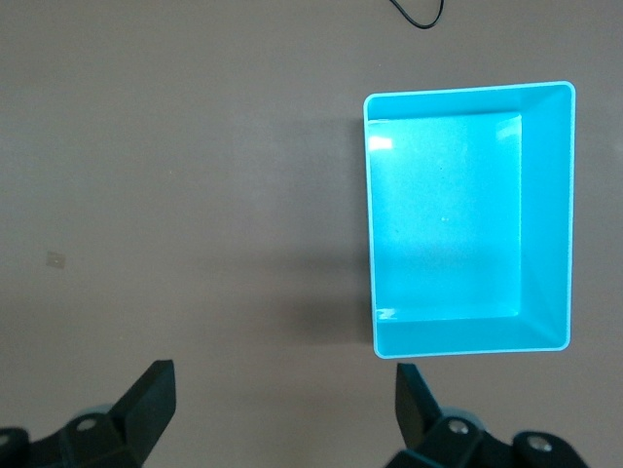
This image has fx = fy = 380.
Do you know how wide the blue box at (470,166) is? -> about 24.8 cm
